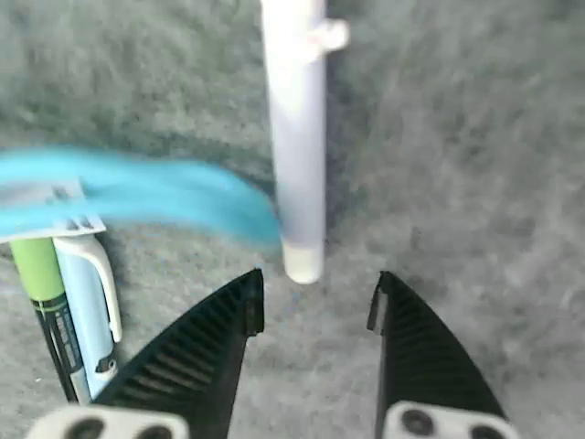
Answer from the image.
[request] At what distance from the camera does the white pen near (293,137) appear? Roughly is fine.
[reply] 100 mm
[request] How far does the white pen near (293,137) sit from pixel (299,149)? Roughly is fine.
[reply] 3 mm
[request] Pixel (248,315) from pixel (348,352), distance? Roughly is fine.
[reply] 51 mm
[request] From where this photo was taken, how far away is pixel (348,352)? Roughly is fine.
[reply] 148 mm
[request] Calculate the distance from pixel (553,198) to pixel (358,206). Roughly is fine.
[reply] 51 mm
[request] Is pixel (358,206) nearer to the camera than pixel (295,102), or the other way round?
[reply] pixel (295,102)
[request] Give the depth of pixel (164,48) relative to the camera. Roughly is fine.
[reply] 96 mm
